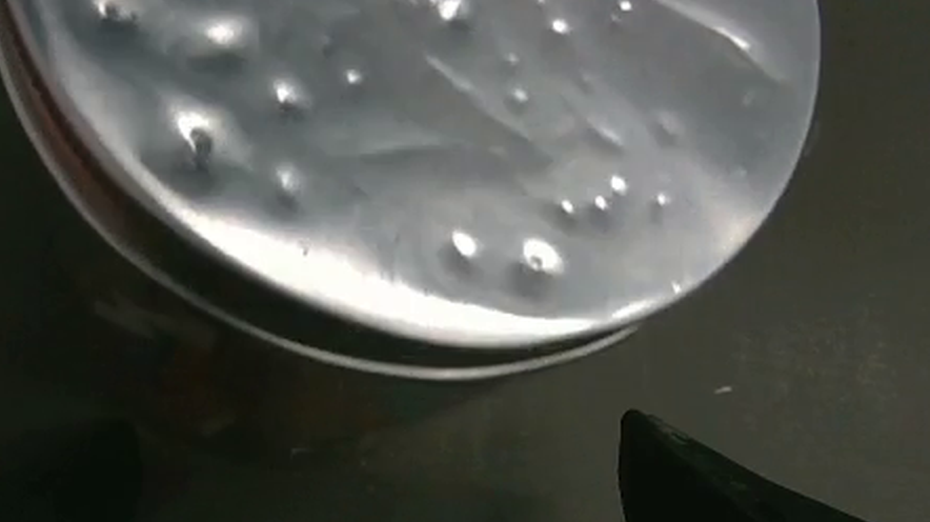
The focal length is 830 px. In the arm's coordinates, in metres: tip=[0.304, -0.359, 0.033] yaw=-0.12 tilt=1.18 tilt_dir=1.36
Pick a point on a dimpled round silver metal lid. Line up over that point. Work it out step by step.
Dimpled round silver metal lid: pixel (474, 87)
Spot straight below the gripper: (375, 437)
Offset right in the picture ≈ -0.009 m (as if seen from straight overhead; perspective puts the point's pixel right of the landing spot)
Offset up in the picture ≈ 0.017 m
Picture right, in the arm's axes = (cos(yaw), sin(yaw)) = (cos(-0.12), sin(-0.12)) = (0.993, -0.120)
Picture up, in the arm's axes = (-sin(yaw), cos(yaw)) = (0.120, 0.993)
Move = offset right × picture right + offset up × picture up = -0.009 × (0.993, -0.120) + 0.017 × (0.120, 0.993) = (-0.007, 0.018) m
New position = tip + move = (0.304, -0.359) + (-0.007, 0.018) = (0.297, -0.341) m
Length of the move = √((-0.007)² + 0.018²) = 0.019 m
Lined up before the move (within 0.02 m)? 0.019 < 0.02, so yes
